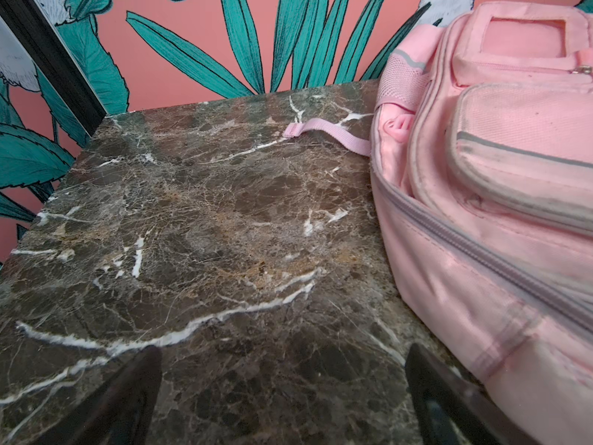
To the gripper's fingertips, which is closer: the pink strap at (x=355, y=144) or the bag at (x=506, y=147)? the bag
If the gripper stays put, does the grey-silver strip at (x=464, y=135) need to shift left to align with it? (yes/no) yes
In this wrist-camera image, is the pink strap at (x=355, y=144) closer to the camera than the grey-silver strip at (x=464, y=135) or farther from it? farther
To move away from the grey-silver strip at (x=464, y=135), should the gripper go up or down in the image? down
